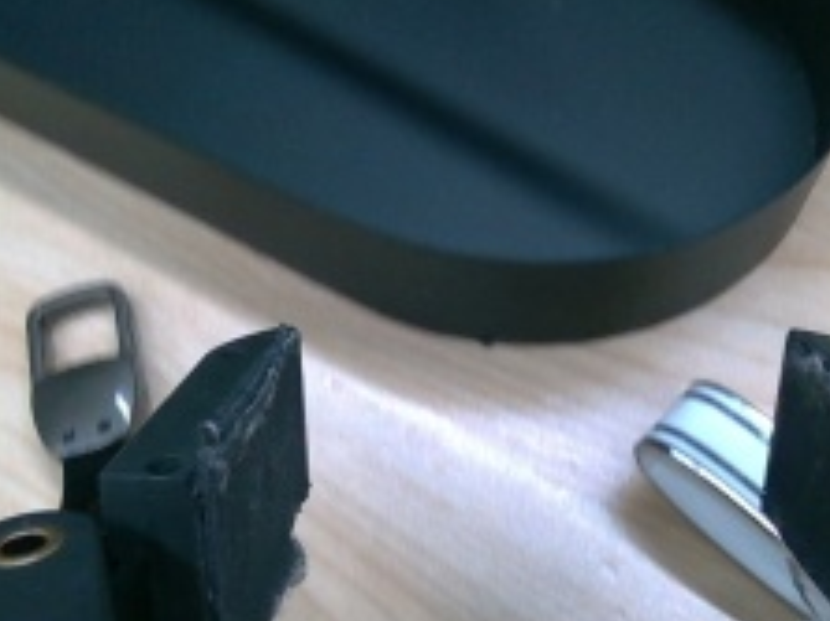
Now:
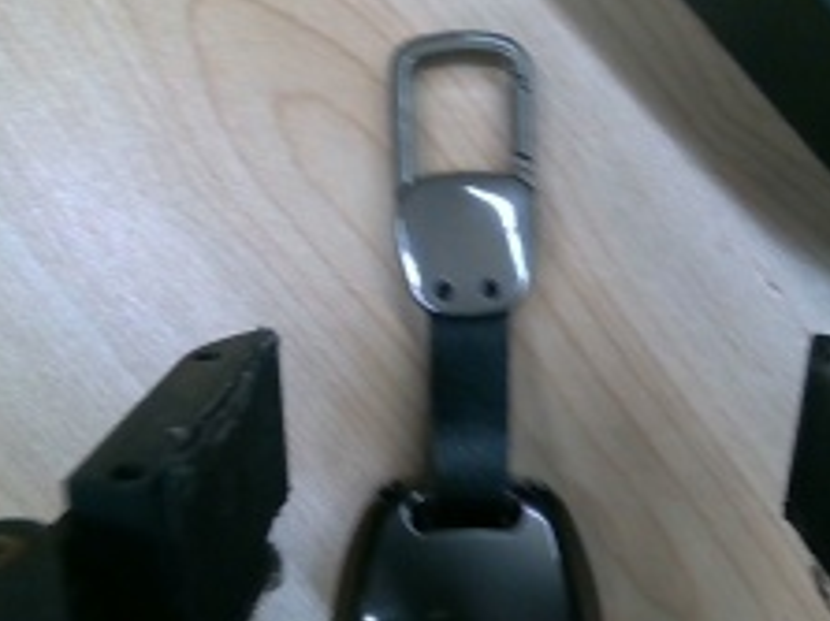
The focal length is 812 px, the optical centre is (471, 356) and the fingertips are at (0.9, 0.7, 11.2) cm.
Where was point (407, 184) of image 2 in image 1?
[36, 377]
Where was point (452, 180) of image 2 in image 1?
[74, 372]
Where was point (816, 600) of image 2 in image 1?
out of view
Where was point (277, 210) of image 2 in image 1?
out of view
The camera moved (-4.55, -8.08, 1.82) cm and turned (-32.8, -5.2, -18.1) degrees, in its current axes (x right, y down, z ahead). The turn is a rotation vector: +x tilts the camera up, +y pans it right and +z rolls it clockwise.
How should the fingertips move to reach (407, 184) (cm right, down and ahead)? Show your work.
Match in image 1: (36, 377)
Lens distortion: small
Corrected for the turn = (36, 377) rotated by (32.8, 5.2, 18.1) degrees = (143, -282)
Shift in y = -282 − 184 = -466 px
Pixels from centre = -282 − 356 = -638 px
Depth = (focal length × move down − pixels from centre × move ahead) ÷ shift = (812 × (-8.08) − (-638) × 1.82) ÷ (-466) = (-6560.96 − (-1161.16)) ÷ (-466) = -5399.8 ÷ (-466) = 11.6 cm
Right of the camera = (x − centre x) × depth ÷ focal length = (407 − 471) × 11.6 ÷ 812 = -0.9 cm
Down from the camera = (y − centre y) × depth ÷ focal length = (184 − 356) × 11.6 ÷ 812 = -2.5 cm
From the fingertips = (right, down, depth) − fingertips = (-0.9, -2.5, 11.6) − (0.9, 0.7, 11.2) = (-1.8, -3.2, 0.4) cm
Would the fingertips close on that exact spot? no
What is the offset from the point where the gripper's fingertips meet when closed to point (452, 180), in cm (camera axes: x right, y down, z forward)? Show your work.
Match in image 1: (74, 372)
Lens distortion: small
Corrected for the turn = (74, 372) rotated by (32.8, 5.2, 18.1) degrees = (186, -275)
Shift in y = -275 − 180 = -455 px
Pixels from centre = -275 − 356 = -631 px
Depth = (focal length × move down − pixels from centre × move ahead) ÷ shift = (812 × (-8.08) − (-631) × 1.82) ÷ (-455) = (-6560.96 − (-1148.42)) ÷ (-455) = -5412.54 ÷ (-455) = 11.9 cm
Right of the camera = (x − centre x) × depth ÷ focal length = (452 − 471) × 11.9 ÷ 812 = -0.3 cm
Down from the camera = (y − centre y) × depth ÷ focal length = (180 − 356) × 11.9 ÷ 812 = -2.6 cm
From the fingertips = (right, down, depth) − fingertips = (-0.3, -2.6, 11.9) − (0.9, 0.7, 11.2) = (-1.2, -3.3, 0.7) cm
Would the fingertips close on that exact spot? no
